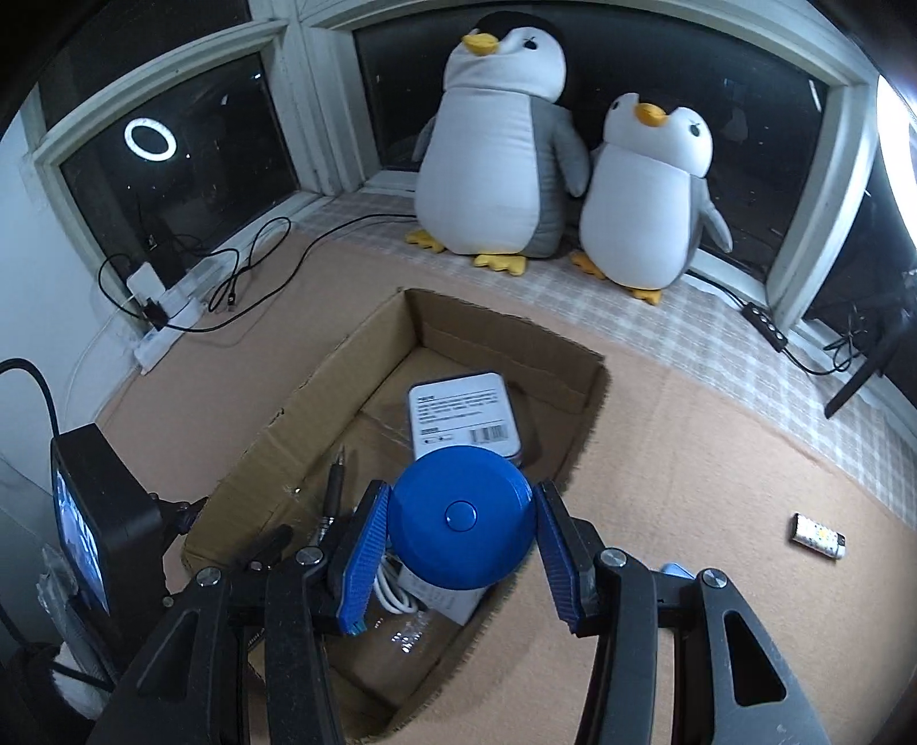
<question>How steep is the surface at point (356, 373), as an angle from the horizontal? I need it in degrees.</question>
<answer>86 degrees.</answer>
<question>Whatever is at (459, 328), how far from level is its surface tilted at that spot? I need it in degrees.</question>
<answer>83 degrees.</answer>
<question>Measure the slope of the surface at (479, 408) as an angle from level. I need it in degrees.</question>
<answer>1 degree.</answer>
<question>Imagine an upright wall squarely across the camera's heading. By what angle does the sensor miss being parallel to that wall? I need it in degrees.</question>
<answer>52 degrees.</answer>
